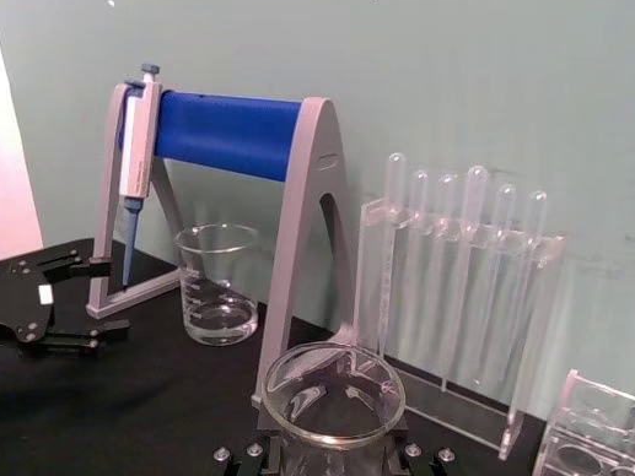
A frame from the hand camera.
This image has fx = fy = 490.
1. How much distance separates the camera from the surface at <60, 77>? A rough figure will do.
Looks like 80 cm.
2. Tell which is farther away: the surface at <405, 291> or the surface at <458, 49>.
Looks like the surface at <405, 291>.
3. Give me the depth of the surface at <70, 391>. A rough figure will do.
It's roughly 45 cm from the lens.
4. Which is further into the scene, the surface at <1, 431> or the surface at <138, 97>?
The surface at <138, 97> is further away.
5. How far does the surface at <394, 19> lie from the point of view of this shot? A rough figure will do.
Approximately 43 cm.
